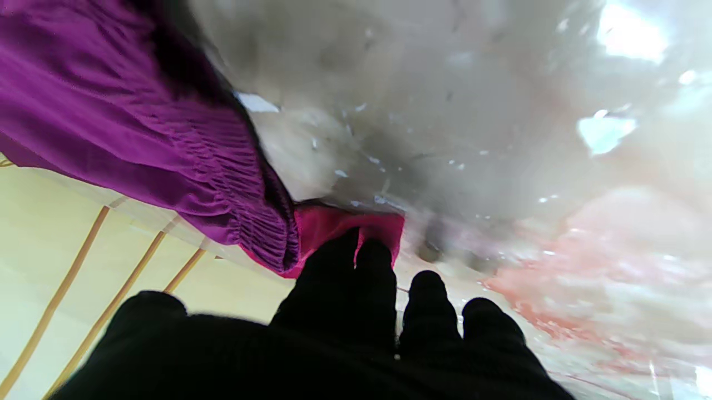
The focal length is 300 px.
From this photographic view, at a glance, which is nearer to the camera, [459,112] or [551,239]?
[459,112]

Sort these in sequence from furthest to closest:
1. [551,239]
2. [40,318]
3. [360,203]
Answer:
[40,318] > [360,203] > [551,239]

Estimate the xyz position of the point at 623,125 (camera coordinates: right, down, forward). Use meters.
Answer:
(0.069, -0.018, 0.078)

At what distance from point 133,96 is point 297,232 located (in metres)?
0.109

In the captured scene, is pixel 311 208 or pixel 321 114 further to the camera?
pixel 311 208

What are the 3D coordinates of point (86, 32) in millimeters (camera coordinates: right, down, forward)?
(-98, -59, 107)

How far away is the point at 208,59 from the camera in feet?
0.366

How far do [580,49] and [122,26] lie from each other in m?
0.136

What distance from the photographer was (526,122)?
0.289 feet

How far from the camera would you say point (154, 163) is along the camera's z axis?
0.585 feet

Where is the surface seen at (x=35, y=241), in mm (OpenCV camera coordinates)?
(-479, 69, 443)

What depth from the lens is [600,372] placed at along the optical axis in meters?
0.258

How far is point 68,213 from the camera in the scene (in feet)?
1.532

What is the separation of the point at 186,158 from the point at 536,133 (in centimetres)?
16.2

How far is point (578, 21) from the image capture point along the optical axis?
0.064 meters

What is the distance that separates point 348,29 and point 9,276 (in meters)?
0.611

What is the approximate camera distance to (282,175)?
16.3cm

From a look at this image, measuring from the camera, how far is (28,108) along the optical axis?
0.191 meters

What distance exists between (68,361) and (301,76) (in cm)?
53.2

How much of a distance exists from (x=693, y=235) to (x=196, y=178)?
223mm

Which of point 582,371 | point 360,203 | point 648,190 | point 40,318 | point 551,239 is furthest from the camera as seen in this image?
point 40,318

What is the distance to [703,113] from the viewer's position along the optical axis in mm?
69

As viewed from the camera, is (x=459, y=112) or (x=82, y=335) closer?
(x=459, y=112)
